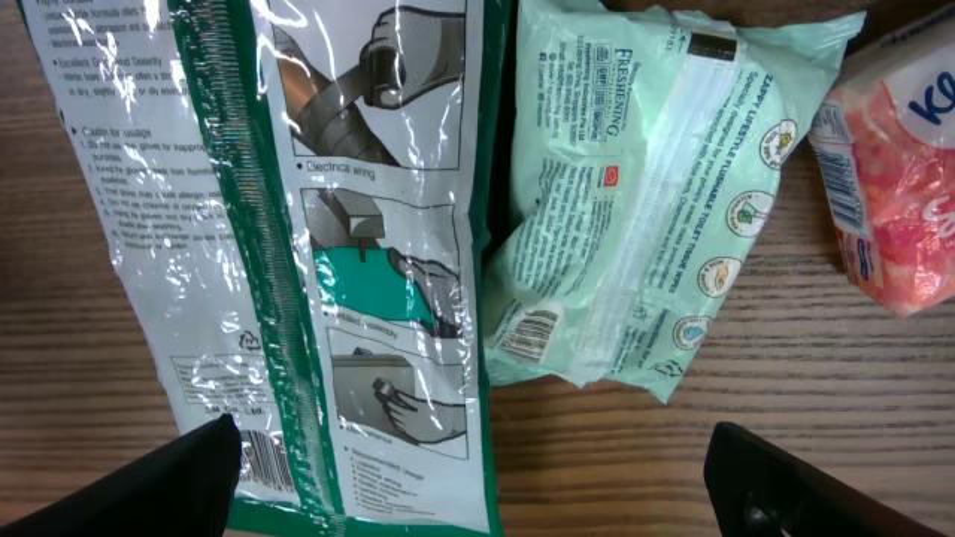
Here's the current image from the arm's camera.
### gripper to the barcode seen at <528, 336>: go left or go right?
right

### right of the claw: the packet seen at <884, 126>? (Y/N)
Y

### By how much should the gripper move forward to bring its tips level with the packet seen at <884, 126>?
5.1 centimetres

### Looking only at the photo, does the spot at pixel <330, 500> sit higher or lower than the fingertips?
lower

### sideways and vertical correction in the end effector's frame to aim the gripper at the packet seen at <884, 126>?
right by 10.1 centimetres and up by 5.4 centimetres

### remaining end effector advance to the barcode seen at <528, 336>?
5.4 centimetres

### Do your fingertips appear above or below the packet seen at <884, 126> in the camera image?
below

